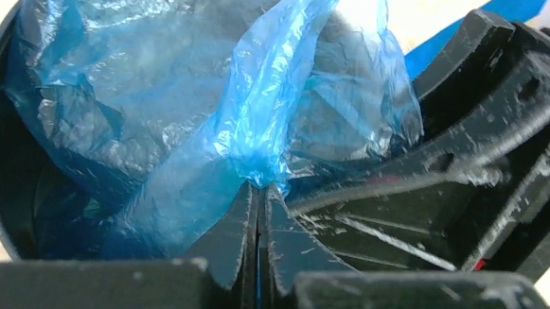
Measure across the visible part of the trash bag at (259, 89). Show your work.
Actual span ~ 17.0 cm
Edge pixels: (24, 122), (405, 69)
Span in pixels = sqrt((405 - 24)**2 + (122 - 69)**2) = 385 px
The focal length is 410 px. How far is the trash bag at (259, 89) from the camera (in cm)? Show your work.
Depth = focal length * actual span / span in pixels = 410 * 17.0 / 385 = 18.1 cm
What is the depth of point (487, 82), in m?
0.162
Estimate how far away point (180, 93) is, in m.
0.189
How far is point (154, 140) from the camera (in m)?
0.180
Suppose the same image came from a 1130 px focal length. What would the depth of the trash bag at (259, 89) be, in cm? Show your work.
Depth = focal length * actual span / span in pixels = 1130 * 17.0 / 385 = 49.9 cm
